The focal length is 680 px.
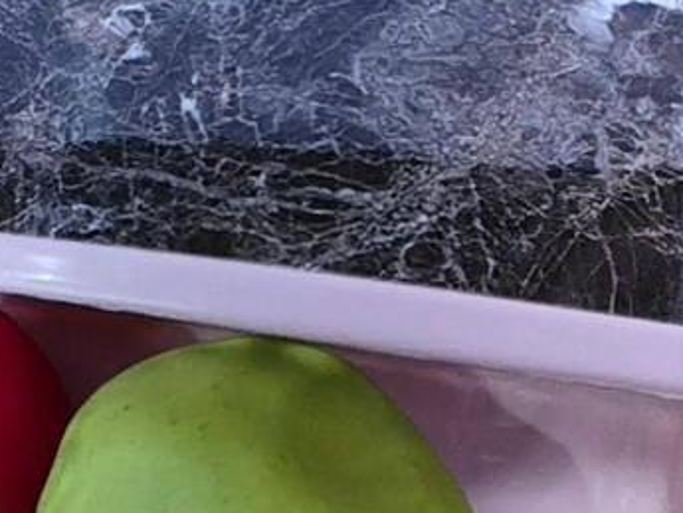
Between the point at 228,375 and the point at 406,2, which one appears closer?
the point at 228,375

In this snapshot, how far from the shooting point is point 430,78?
0.473 ft

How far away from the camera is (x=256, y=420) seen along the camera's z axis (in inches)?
3.43

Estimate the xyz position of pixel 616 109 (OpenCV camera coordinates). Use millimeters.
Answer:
(60, -32, 138)

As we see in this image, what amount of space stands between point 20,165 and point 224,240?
0.058 metres

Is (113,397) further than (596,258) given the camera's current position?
No

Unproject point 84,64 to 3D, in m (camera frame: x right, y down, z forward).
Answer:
(-0.063, -0.049, 0.156)

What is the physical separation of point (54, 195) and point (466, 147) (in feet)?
0.317

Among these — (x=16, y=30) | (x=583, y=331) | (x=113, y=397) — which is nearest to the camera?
(x=583, y=331)

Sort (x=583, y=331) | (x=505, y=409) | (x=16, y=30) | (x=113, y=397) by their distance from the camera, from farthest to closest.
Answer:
(x=16, y=30) → (x=505, y=409) → (x=113, y=397) → (x=583, y=331)

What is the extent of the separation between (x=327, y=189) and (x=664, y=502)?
0.099 m

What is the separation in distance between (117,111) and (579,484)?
13.3 centimetres

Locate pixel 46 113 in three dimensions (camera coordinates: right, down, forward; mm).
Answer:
(-73, -37, 156)

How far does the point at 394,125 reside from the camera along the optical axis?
14.4 centimetres

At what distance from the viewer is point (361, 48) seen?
0.481ft

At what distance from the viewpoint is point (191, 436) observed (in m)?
0.084

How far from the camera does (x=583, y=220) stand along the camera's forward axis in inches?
5.41

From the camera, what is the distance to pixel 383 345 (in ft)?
0.196

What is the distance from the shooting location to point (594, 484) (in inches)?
5.18

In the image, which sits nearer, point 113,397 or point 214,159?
point 113,397

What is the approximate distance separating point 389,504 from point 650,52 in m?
0.113

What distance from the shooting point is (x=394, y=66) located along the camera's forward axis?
145 millimetres

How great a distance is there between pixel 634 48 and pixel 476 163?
0.046m
